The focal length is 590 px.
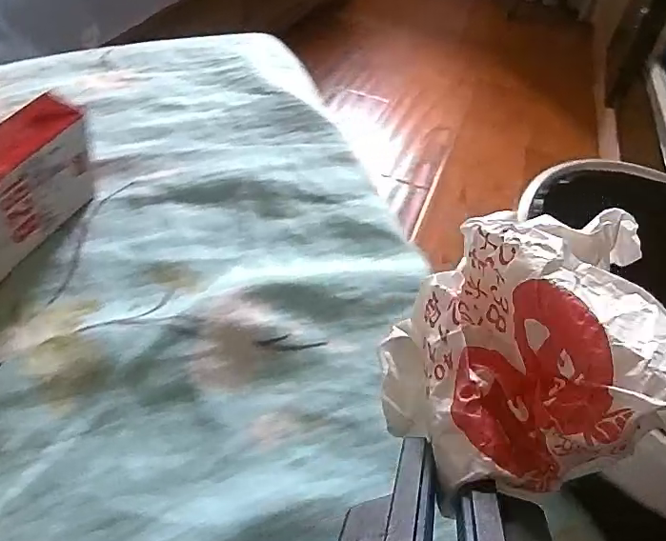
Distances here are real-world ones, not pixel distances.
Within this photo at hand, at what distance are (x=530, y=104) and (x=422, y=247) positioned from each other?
2.360 ft

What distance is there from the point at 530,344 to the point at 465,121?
4.398 feet

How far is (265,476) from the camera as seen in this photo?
17.8 centimetres

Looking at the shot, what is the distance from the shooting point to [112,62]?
13.96 inches

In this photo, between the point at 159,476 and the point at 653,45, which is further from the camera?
the point at 653,45

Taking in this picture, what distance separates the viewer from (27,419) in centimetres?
18.0

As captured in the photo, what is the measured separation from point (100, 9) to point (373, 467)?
2.371 ft

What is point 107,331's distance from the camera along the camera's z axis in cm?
20.8

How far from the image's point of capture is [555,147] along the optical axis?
4.352ft

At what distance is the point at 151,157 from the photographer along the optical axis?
28.4 cm

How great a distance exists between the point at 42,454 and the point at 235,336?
8.2 cm

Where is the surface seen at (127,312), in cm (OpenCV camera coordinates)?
(-8.0, 1.5, 21.6)

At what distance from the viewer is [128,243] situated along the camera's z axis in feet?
0.794

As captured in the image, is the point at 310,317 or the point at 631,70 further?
the point at 631,70

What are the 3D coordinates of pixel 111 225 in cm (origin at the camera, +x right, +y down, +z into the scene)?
(-9.9, -2.1, 24.9)

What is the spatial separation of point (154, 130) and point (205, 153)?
0.127 feet

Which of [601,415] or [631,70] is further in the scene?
[631,70]

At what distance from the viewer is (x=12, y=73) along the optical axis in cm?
33.6

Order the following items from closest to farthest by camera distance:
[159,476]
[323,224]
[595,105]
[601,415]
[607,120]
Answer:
[601,415] → [159,476] → [323,224] → [607,120] → [595,105]

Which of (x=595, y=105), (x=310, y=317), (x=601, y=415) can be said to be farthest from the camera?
(x=595, y=105)

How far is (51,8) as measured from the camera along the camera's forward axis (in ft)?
1.952

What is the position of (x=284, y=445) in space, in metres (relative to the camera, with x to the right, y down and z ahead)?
(-0.017, 0.057, 0.187)

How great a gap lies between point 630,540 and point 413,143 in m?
1.138
